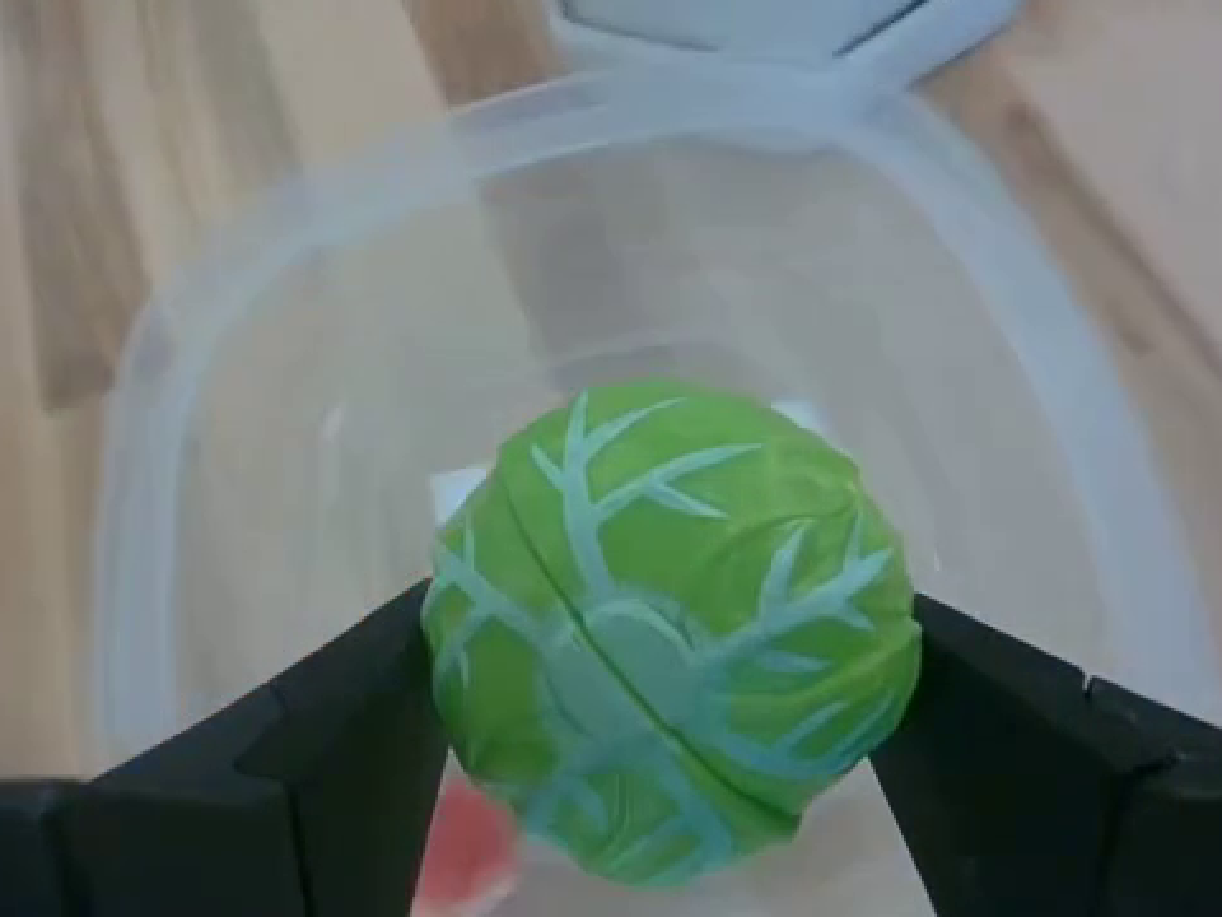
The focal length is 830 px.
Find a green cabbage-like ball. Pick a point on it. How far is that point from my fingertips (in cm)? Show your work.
Where the fingertips would meet: at (651, 605), depth ~ 10.9 cm
Green cabbage-like ball: at (665, 620), depth ~ 7.5 cm
Forward = object depth - fingertip depth = 7.5 - 10.9 = -3.4 cm
Right of the fingertips ~ -0.2 cm
Down from the fingertips ~ -0.4 cm
Total distance = sqrt(forward**2 + right**2 + down**2) = sqrt((-3.4)**2 + (-0.2)**2 + (-0.4)**2) = 3.4 cm
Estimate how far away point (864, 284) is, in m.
0.179
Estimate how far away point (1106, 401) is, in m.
0.128
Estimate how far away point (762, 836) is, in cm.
7.8
